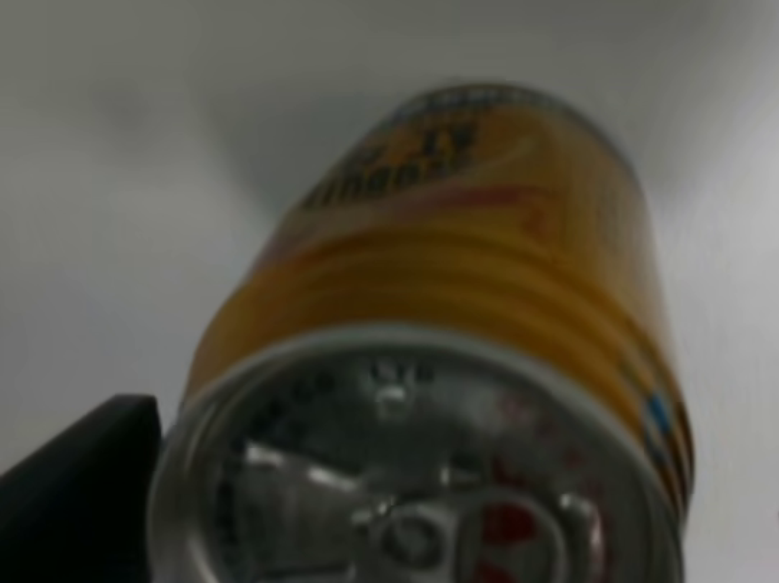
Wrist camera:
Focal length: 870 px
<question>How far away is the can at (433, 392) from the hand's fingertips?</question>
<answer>4 cm</answer>
